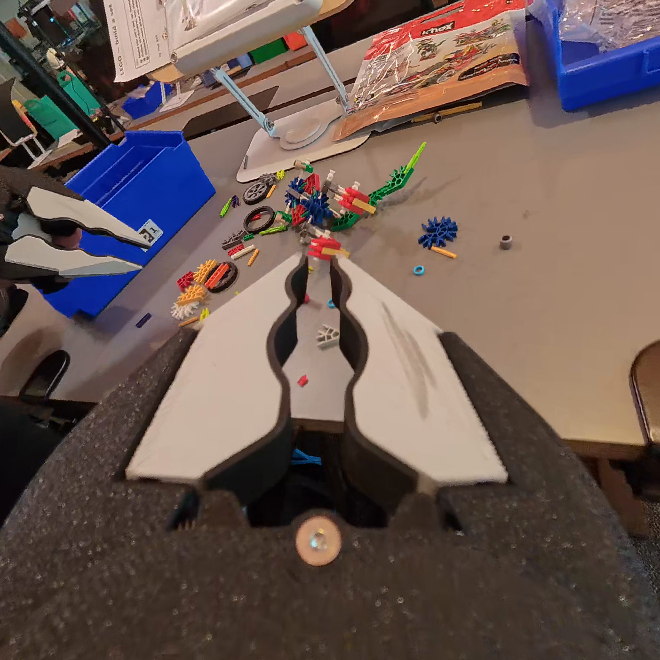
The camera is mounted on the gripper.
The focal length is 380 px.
Say which is more distant from the camera: the point at (x=204, y=127) or the point at (x=455, y=324).
Answer:
the point at (x=204, y=127)
Give me the range from the camera to the point at (x=229, y=240).
Answer:
493 millimetres
the point at (x=398, y=314) or the point at (x=650, y=461) nearer to camera
Answer:
the point at (x=398, y=314)
How much distance separates the camera from the point at (x=342, y=386)?
Answer:
317 millimetres
